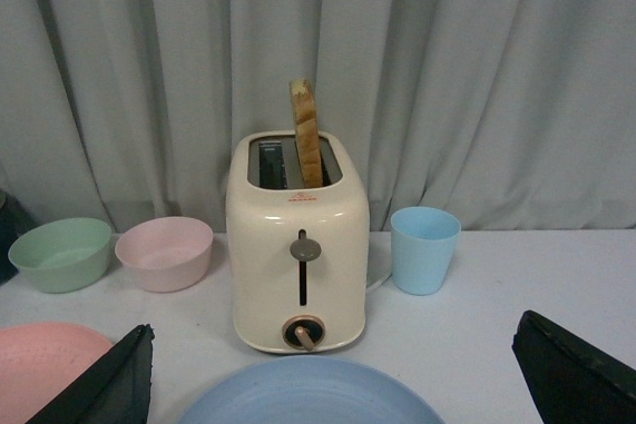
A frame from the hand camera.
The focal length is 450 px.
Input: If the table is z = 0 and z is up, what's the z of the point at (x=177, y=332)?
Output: Its height is 0.00 meters.
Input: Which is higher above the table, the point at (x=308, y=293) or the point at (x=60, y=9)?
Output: It's the point at (x=60, y=9).
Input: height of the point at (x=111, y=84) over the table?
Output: It's 0.21 meters up.
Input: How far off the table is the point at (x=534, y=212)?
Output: Its height is 0.03 meters.
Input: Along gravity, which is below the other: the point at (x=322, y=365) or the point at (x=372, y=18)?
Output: The point at (x=322, y=365) is lower.
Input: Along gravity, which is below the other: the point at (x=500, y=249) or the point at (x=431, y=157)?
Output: The point at (x=500, y=249) is lower.
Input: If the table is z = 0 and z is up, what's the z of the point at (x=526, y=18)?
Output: It's 0.27 meters up.
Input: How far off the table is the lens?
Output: The camera is at 0.32 meters.
